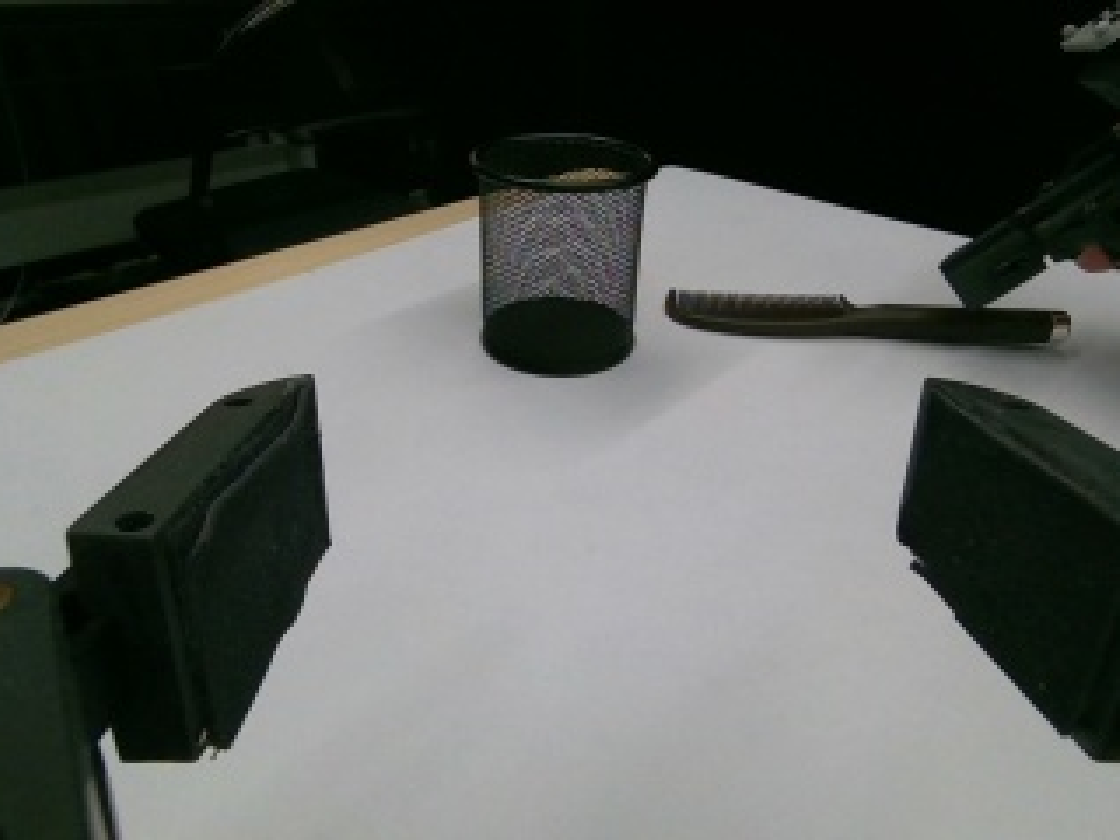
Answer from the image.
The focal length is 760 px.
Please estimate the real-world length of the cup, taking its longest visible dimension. It's 12.9 centimetres long.
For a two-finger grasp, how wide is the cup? 7.4 centimetres
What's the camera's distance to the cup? 32.9 centimetres.
